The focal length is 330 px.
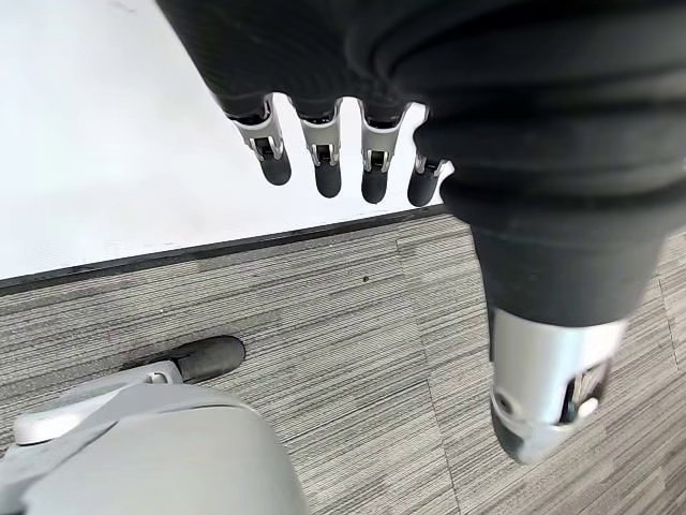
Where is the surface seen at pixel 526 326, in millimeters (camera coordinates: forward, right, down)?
(71, 37, 11)

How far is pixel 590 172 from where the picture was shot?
1.88 inches

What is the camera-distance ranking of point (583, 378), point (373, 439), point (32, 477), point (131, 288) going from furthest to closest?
point (373, 439) > point (131, 288) > point (32, 477) > point (583, 378)

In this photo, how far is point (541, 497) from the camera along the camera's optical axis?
31.17 inches

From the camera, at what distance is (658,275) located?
98.5 cm

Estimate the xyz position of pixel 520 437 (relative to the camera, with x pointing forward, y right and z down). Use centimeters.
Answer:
(8.7, 4.4, 4.1)

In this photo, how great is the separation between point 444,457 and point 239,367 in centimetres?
46.0

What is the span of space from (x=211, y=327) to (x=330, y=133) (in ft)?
1.573

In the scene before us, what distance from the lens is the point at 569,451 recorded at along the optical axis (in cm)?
82.9

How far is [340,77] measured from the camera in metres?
0.073

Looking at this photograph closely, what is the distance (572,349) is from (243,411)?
0.192 meters

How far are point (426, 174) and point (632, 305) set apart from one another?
4.18 inches

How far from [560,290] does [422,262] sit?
2.139ft

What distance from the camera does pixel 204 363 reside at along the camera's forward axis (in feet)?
1.697

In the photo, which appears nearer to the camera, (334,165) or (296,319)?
(334,165)

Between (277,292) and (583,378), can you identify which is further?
(277,292)

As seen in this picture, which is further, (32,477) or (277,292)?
(277,292)

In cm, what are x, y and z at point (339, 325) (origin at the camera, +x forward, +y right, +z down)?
(62.8, -2.1, 9.2)

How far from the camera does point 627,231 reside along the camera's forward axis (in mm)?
51

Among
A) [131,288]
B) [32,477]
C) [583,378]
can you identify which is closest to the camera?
[583,378]

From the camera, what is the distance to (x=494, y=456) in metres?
0.745

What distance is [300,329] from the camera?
60.1cm
